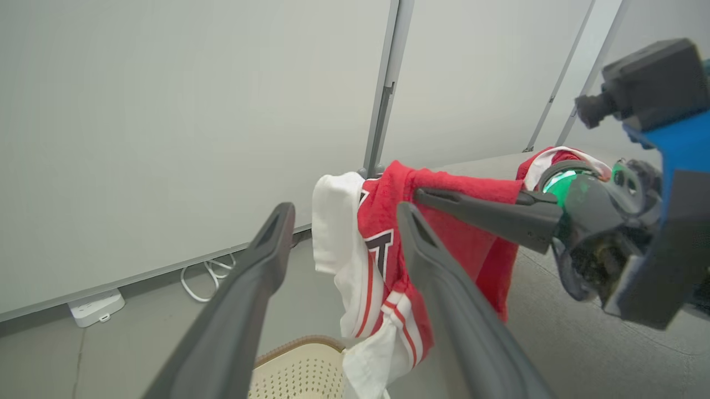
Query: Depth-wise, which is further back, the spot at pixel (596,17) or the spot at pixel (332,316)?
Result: The spot at pixel (596,17)
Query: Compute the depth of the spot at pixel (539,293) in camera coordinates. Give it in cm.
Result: 38.7 cm
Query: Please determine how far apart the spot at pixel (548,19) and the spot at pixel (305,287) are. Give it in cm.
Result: 128.7 cm
